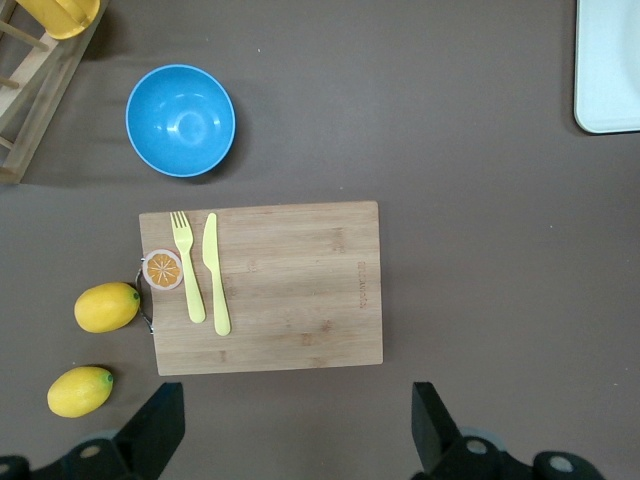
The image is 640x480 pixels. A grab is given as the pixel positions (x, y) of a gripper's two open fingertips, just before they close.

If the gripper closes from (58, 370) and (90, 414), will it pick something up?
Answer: Yes

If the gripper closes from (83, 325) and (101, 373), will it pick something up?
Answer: No

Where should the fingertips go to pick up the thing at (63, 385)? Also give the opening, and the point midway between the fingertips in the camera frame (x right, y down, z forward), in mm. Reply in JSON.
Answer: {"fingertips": [[61, 366], [105, 410]], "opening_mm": 88, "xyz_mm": [-340, 206, 546]}

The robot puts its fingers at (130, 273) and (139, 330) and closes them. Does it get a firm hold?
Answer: No

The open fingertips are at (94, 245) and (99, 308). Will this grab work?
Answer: No

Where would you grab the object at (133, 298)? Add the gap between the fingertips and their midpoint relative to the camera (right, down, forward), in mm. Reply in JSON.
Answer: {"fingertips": [[94, 278], [128, 331]], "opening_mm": 86, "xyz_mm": [-292, 84, 531]}

